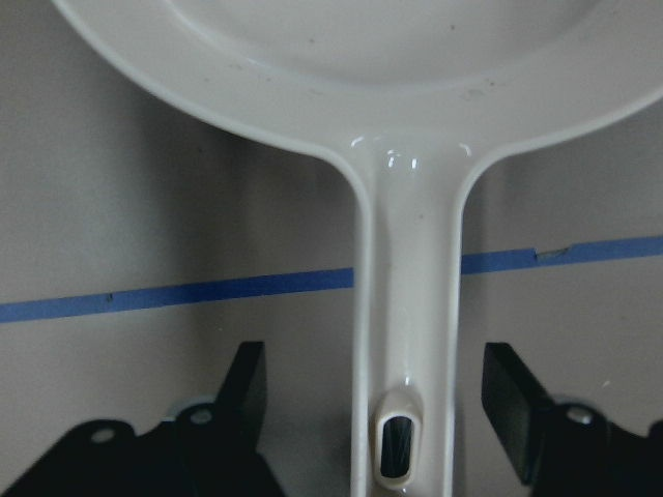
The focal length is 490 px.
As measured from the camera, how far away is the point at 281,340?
233mm

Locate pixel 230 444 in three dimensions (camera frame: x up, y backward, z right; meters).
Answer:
(-0.039, -0.096, -0.022)

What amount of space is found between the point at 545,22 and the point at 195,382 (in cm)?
22.1

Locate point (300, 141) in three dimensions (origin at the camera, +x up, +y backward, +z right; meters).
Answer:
(0.029, -0.131, -0.011)

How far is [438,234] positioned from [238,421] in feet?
0.243

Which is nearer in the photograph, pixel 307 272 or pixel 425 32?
pixel 425 32

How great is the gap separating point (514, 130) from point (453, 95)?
1.83 inches

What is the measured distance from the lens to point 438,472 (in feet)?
0.507

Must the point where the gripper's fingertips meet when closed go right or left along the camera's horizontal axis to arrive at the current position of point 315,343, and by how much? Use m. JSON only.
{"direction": "left", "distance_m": 0.024}

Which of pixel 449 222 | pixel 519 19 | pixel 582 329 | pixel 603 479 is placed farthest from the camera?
pixel 582 329

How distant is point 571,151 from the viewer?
7.94 inches

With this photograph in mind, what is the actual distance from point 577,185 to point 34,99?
223 millimetres

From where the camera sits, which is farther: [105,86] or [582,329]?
[582,329]

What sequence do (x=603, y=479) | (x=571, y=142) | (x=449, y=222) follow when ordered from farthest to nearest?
(x=571, y=142), (x=449, y=222), (x=603, y=479)

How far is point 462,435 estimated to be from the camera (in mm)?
260

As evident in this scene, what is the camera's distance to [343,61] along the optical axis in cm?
18.4

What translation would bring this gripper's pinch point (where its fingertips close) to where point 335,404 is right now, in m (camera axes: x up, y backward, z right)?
(-0.042, -0.090, -0.014)

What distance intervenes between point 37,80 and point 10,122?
2.1cm

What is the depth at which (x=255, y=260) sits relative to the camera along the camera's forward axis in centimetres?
21.6

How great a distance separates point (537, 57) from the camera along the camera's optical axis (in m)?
0.180

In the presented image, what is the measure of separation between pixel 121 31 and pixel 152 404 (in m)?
0.182

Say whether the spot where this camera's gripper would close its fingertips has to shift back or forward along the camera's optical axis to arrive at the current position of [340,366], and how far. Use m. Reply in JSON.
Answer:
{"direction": "forward", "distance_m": 0.081}

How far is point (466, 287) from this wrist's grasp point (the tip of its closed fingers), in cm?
8.4

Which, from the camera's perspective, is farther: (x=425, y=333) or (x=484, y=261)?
(x=484, y=261)

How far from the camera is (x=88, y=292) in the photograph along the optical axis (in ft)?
0.721

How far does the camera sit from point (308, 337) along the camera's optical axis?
9.17 inches

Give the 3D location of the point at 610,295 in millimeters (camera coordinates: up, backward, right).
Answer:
(-23, -230, 128)
